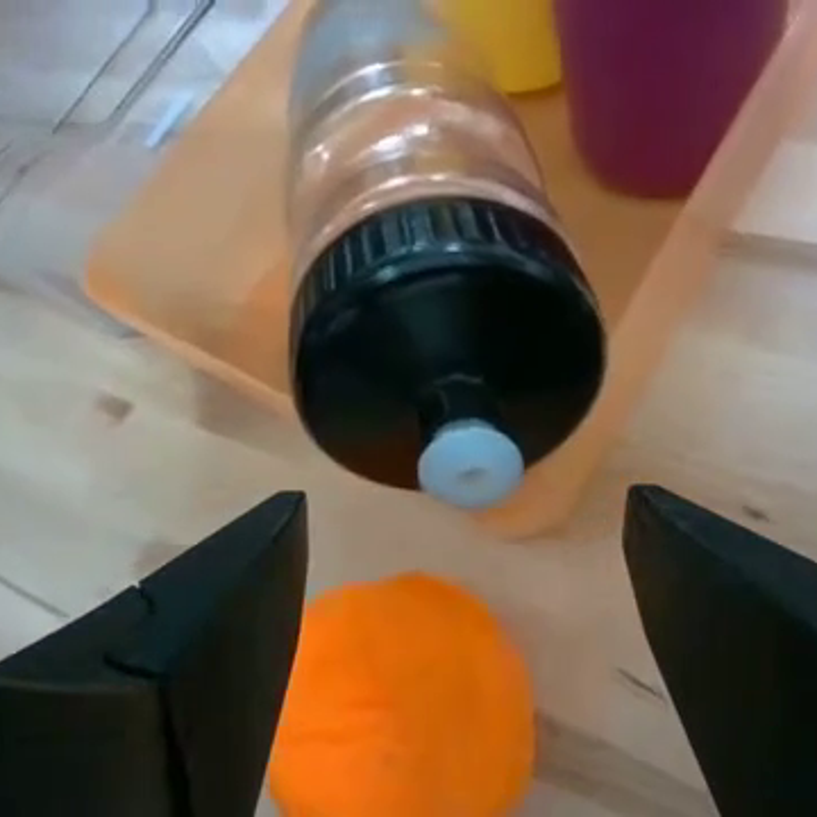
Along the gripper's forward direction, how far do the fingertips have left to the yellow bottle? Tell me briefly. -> Approx. 22.5 cm.
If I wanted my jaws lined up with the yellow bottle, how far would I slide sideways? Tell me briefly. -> Around 3.6 cm to the right.
